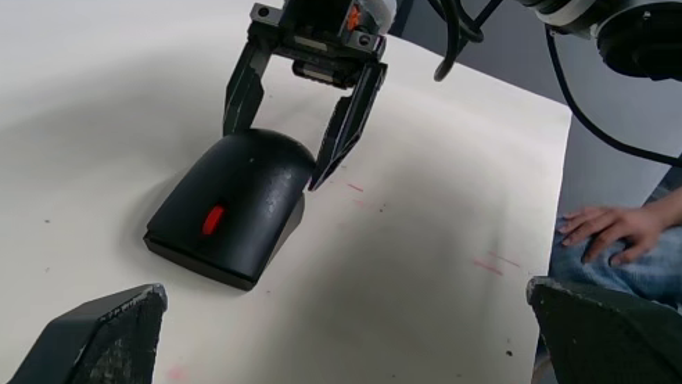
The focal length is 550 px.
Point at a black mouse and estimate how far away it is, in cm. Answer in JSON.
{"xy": [221, 223], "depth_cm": 25.7}
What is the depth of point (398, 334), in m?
0.260
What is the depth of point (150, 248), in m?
0.260
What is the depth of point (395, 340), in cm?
25.5
